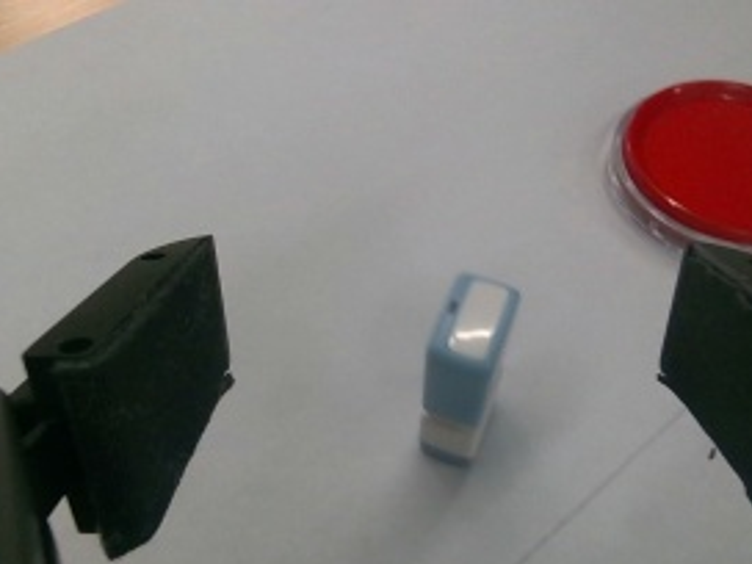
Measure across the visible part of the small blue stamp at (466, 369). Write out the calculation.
True span: about 1.5 cm
Endpoints: (426, 359), (496, 377)
Span in the image = sqrt((496 - 426)^2 + (377 - 359)^2) = 72 px
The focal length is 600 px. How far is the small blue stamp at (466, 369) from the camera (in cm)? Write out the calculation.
Depth = focal length * true span / span in the image = 600 * 1.5 / 72 = 12.5 cm
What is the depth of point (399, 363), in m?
0.183
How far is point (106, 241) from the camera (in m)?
0.206
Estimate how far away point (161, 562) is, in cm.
15.4
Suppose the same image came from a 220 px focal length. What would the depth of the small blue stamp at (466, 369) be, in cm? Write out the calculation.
Depth = focal length * true span / span in the image = 220 * 1.5 / 72 = 4.6 cm
